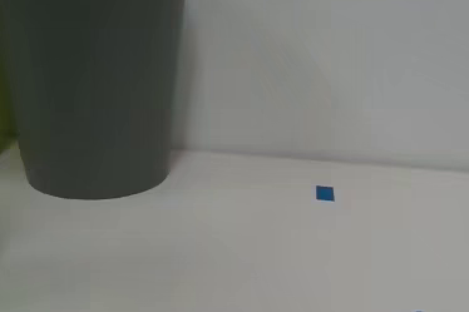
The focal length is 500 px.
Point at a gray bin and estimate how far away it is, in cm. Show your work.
Location: (89, 65)
Opposite edges: (5, 72), (173, 79)
Apparent size = sqrt((173 - 5)^2 + (79 - 72)^2) = 168 px
Physical size ≈ 15.7 cm
Depth = focal length * physical size / apparent size = 500 * 15.7 / 168 = 46.7 cm
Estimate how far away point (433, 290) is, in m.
0.382
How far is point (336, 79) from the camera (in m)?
0.603
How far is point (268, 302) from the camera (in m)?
0.357
